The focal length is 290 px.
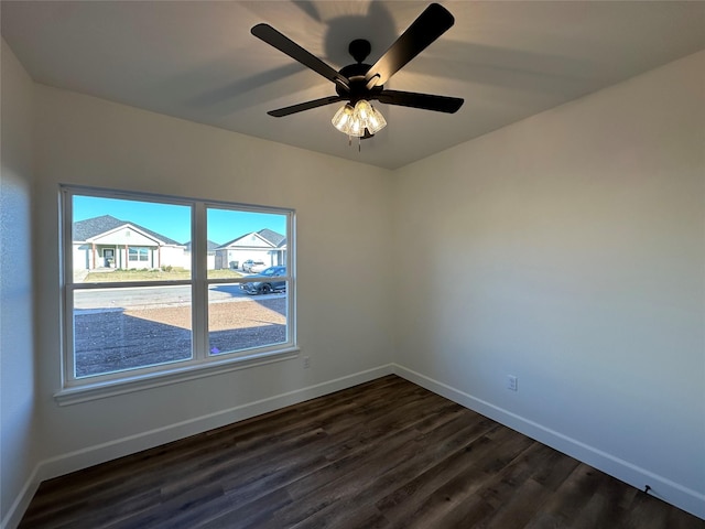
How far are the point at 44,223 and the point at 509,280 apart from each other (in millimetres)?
3501

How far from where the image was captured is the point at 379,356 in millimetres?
3602

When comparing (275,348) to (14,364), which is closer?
(14,364)

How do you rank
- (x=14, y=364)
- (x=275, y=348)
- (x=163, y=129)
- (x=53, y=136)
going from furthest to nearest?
1. (x=275, y=348)
2. (x=163, y=129)
3. (x=53, y=136)
4. (x=14, y=364)

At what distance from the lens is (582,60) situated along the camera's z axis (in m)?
1.71

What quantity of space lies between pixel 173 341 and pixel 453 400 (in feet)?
8.88

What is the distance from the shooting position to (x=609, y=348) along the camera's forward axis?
6.56 feet

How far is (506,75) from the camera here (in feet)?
6.04

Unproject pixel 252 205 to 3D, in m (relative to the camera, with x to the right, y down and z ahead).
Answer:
(-0.94, -0.56, 2.76)

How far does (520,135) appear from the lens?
96.3 inches

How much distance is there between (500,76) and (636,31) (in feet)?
2.05

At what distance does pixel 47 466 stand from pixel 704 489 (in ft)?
13.2

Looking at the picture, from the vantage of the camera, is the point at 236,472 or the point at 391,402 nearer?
the point at 236,472

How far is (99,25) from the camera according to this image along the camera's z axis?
1444mm

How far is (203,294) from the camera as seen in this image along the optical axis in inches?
101

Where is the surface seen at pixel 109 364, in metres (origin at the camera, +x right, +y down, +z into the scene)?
(-1.84, 0.76, 2.20)

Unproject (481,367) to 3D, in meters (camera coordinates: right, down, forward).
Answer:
(1.22, 0.97, 2.75)

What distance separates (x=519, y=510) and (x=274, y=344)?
7.37ft

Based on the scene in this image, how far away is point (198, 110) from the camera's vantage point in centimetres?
224

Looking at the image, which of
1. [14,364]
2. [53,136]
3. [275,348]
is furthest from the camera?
[275,348]

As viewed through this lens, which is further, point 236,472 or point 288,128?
point 288,128

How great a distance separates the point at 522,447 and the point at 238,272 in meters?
2.81

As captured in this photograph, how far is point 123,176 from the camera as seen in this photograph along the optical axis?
2.17 metres
